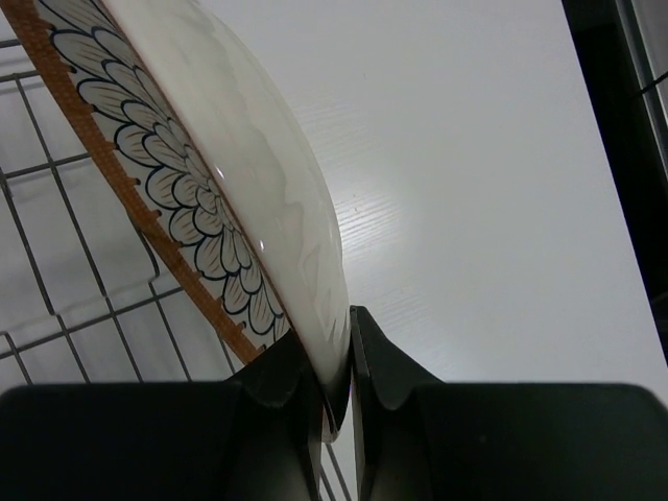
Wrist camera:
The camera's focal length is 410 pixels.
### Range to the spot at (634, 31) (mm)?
571 millimeters.

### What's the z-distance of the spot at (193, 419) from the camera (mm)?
Roughly 32 millimeters from the viewpoint.

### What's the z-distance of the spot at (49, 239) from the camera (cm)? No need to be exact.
It's about 29 centimeters away.

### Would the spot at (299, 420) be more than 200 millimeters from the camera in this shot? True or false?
False.

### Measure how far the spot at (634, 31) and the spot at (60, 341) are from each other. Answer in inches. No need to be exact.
Around 30 inches.

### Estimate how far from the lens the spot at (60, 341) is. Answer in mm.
Close to 289 millimeters.

